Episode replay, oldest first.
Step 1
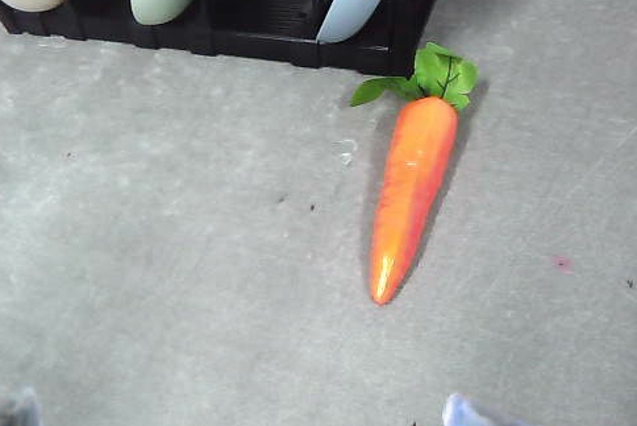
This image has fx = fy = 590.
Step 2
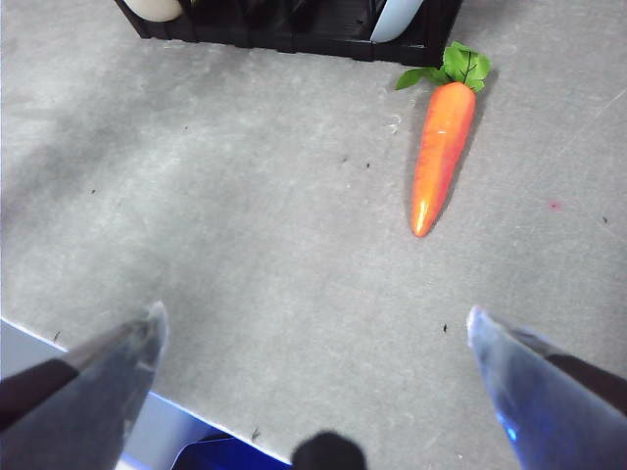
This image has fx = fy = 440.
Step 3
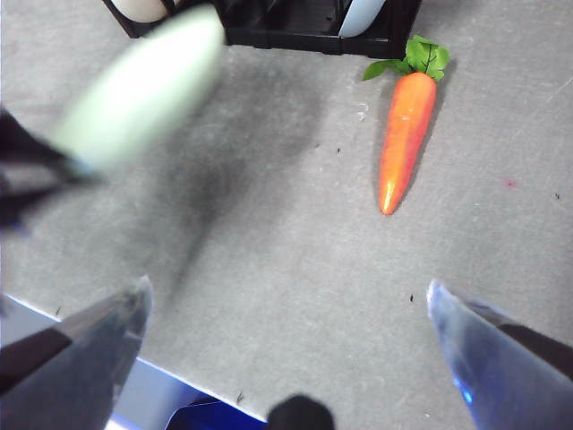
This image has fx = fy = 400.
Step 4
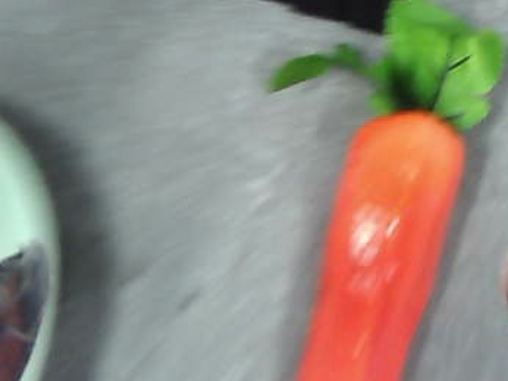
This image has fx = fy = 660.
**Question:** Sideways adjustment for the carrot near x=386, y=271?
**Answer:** The left-right offset of the carrot near x=386, y=271 with respect to the end effector is 3.2 centimeters right.

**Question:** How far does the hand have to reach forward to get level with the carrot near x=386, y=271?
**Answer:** The forward offset of the carrot near x=386, y=271 from the gripper's fingertips along the gripper's pointing direction is 5.5 centimeters.

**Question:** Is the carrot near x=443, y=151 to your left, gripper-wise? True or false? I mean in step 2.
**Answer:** False.

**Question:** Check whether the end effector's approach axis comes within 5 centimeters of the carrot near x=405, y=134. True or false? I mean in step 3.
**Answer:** False.

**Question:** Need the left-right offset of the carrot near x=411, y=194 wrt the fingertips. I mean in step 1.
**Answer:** I need to move sideways to line up with the carrot near x=411, y=194, and the move is 10.2 centimeters right.

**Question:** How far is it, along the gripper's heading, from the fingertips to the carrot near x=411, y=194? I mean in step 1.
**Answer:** Projected onto the approach axis, the distance from the fingertips to the carrot near x=411, y=194 comes to 24.9 centimeters.

